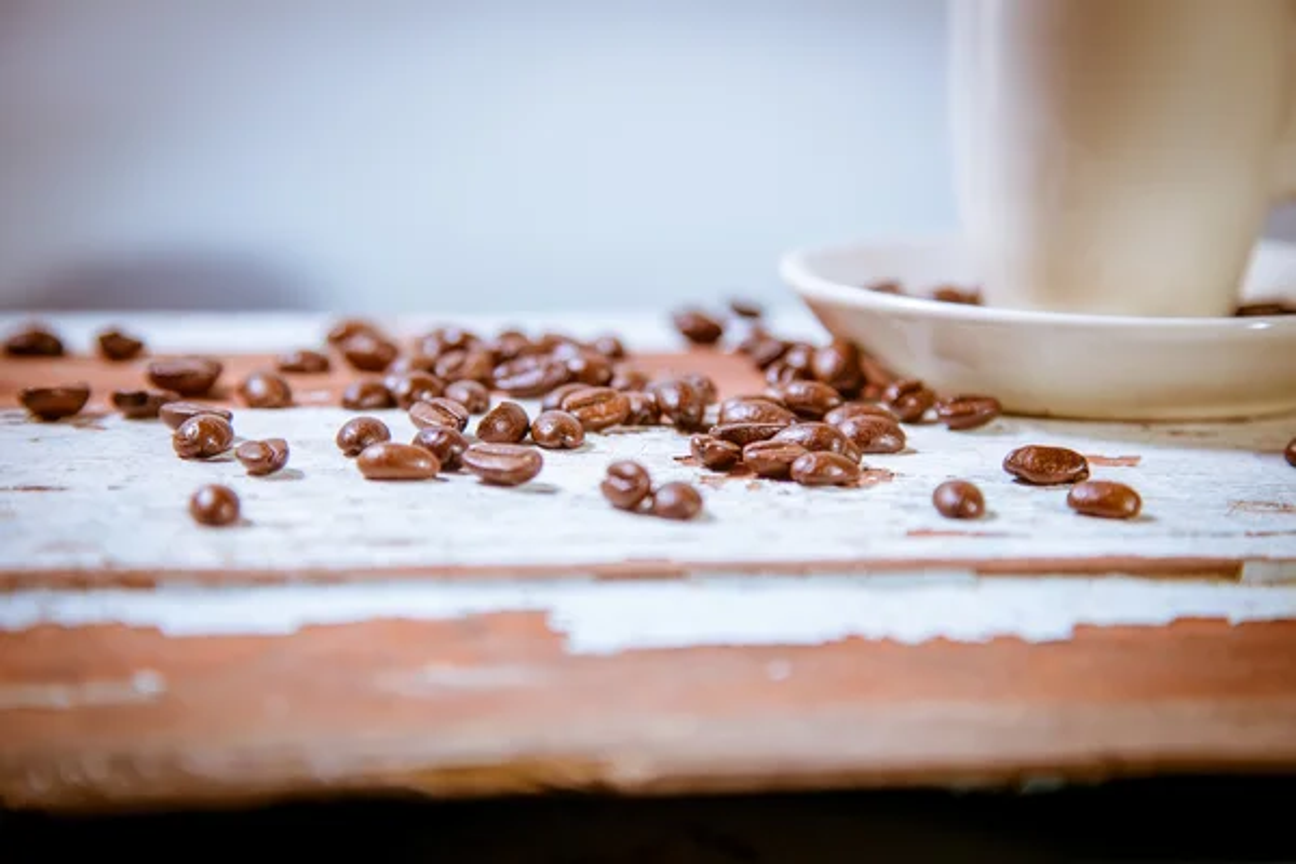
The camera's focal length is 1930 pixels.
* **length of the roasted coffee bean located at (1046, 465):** 1 cm
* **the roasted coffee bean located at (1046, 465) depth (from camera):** 27 cm
